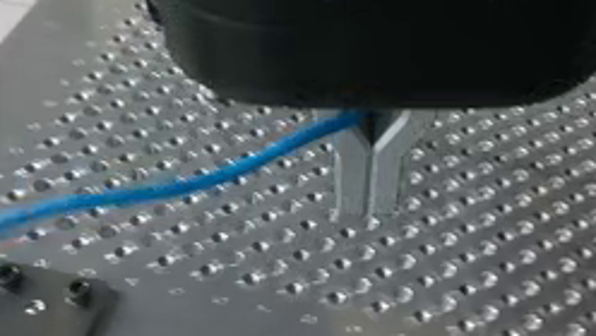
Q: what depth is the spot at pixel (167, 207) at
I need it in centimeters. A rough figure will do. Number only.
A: 36
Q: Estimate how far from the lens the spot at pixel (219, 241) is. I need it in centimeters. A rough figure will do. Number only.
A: 35
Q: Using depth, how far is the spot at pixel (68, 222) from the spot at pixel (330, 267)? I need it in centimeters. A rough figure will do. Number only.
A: 13
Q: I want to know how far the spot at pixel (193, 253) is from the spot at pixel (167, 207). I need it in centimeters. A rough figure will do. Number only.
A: 3
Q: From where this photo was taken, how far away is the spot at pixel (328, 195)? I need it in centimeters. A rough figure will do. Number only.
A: 38
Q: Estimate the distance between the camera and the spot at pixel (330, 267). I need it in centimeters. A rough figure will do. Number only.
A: 35
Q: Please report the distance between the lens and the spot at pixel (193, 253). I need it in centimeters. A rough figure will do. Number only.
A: 35
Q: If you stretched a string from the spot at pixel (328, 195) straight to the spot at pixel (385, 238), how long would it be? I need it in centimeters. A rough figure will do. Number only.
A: 4
